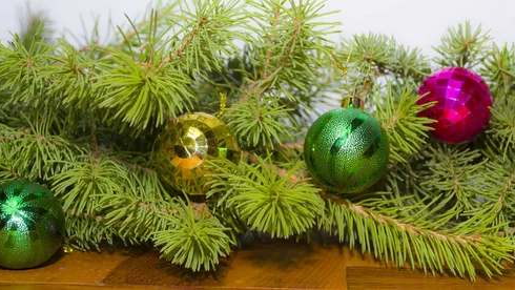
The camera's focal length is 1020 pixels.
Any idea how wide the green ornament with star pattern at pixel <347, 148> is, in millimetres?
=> 58 mm
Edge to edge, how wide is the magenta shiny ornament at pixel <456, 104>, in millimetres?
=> 58 mm
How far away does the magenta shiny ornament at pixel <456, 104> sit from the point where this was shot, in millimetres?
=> 774 mm
